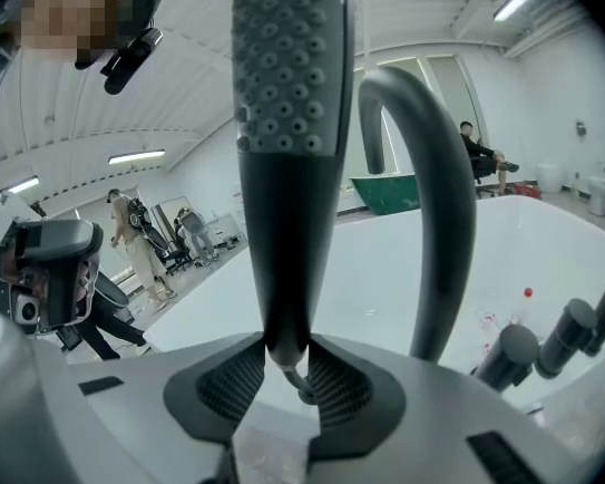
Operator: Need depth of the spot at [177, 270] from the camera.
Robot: Approx. 3.44 meters.
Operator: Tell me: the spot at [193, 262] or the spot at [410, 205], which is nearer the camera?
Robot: The spot at [410, 205].
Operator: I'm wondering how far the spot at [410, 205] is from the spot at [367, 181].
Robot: Approx. 0.78 meters.
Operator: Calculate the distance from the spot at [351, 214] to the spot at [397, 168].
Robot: Approx. 1.23 meters.
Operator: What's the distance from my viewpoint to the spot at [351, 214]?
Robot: Approx. 3.23 meters.
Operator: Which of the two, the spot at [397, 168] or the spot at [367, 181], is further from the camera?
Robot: The spot at [397, 168].
